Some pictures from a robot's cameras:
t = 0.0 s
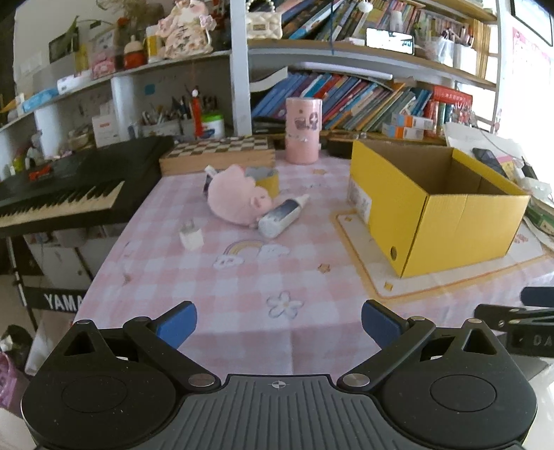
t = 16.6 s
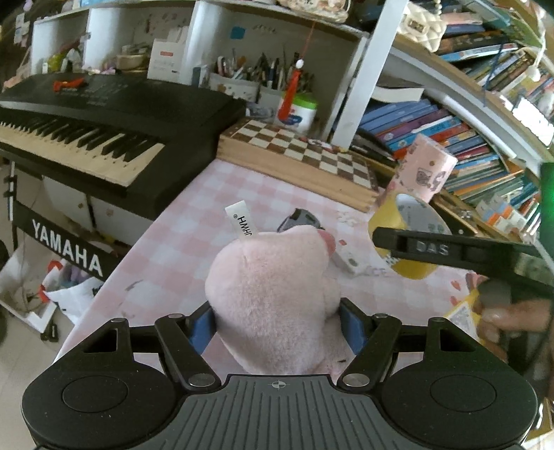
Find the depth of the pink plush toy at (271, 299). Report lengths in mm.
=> Depth: 112 mm.
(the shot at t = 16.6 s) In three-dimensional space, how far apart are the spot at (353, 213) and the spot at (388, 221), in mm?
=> Roughly 214 mm in a straight line.
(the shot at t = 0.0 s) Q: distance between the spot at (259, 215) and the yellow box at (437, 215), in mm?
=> Somewhere around 239 mm.
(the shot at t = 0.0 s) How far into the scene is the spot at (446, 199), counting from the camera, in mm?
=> Roughly 238 mm.
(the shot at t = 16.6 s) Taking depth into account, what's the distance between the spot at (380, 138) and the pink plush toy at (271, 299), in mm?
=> Close to 573 mm.
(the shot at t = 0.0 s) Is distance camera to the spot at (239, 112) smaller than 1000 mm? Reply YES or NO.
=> YES
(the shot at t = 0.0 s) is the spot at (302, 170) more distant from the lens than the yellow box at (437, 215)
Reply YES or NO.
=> YES
